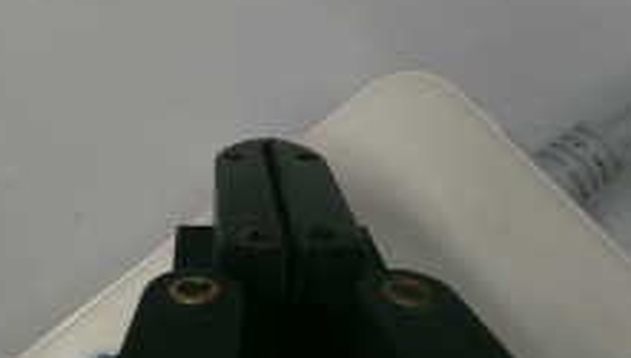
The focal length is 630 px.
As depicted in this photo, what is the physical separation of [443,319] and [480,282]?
4.8 cm

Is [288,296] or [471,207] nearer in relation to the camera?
[288,296]

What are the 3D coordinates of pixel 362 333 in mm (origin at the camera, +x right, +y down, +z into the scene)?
(5, 17, 71)

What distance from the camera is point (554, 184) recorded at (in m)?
0.120

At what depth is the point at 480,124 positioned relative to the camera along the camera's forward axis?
0.403 feet

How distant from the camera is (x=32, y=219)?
153 millimetres

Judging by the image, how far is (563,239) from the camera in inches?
4.59

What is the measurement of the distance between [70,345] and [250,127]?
69 millimetres

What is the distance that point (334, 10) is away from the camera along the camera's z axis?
16.2 centimetres

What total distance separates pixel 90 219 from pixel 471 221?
0.298 feet

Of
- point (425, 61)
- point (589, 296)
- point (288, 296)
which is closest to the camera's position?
point (288, 296)

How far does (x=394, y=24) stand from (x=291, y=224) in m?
0.095

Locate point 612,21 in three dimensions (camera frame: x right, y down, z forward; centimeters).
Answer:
(6.7, -3.7, 15.6)

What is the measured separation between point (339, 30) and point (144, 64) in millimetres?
52

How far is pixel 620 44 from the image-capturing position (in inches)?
6.09

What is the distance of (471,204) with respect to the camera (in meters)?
0.119

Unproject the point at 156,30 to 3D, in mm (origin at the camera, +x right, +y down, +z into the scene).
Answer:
(-43, -41, 164)

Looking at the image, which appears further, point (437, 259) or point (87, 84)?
point (87, 84)

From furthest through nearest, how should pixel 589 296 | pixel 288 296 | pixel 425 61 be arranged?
pixel 425 61 > pixel 589 296 > pixel 288 296

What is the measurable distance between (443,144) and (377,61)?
0.141 ft

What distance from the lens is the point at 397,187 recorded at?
0.120 meters

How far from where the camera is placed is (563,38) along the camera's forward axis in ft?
0.512
